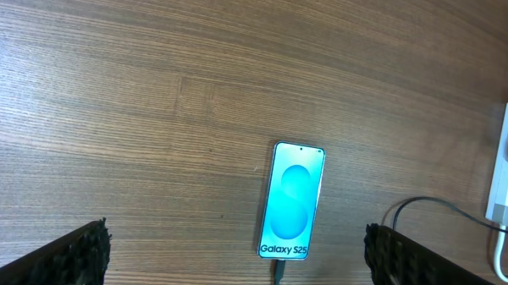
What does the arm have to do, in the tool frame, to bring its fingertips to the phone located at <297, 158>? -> right 69 mm / down 98 mm / forward 227 mm
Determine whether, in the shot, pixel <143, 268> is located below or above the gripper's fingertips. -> below
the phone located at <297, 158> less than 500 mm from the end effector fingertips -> yes
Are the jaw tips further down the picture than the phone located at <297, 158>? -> yes
